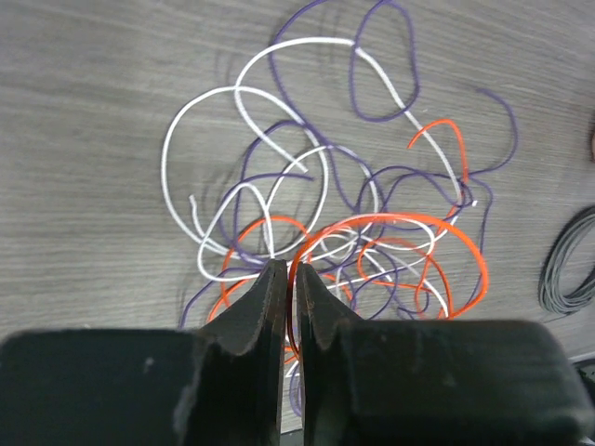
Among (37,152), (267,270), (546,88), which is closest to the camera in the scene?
(267,270)

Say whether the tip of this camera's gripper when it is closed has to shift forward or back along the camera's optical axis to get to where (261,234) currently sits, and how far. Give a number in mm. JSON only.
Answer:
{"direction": "forward", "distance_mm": 70}

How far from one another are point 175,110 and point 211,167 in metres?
0.034

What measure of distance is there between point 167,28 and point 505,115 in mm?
246

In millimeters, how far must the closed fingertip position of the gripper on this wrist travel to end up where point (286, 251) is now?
81

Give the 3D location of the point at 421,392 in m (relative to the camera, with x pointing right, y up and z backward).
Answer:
(0.010, -0.014, -0.030)

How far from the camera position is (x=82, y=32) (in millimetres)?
154

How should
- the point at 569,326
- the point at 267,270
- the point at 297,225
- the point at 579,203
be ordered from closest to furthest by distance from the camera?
the point at 267,270 < the point at 297,225 < the point at 579,203 < the point at 569,326

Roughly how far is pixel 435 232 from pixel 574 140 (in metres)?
0.170

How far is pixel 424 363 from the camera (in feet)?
0.105

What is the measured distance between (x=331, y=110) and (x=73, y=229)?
151 mm

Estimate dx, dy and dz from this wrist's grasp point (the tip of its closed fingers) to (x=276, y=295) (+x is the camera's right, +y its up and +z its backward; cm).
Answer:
(-0.3, -0.2, 4.6)

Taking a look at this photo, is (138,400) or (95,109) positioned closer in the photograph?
(138,400)

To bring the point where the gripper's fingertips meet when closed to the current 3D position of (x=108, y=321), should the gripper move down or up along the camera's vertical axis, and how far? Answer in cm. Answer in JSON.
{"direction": "down", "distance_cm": 3.4}

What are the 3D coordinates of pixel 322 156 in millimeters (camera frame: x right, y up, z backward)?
(14, 41, -218)

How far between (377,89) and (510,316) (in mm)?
283

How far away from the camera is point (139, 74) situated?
0.550 feet

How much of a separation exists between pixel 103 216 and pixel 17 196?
0.036 meters

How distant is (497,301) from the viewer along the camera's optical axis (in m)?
0.350

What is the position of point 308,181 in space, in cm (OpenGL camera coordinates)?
(0.6, 2.6, -22.2)

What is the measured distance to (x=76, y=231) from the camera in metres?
0.176

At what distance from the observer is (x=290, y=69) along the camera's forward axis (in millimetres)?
197

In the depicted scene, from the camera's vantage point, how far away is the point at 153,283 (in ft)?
0.658

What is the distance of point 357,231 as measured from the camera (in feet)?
0.809

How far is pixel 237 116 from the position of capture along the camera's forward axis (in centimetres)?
19.3

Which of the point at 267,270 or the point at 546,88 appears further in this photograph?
the point at 546,88

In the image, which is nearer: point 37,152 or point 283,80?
point 37,152
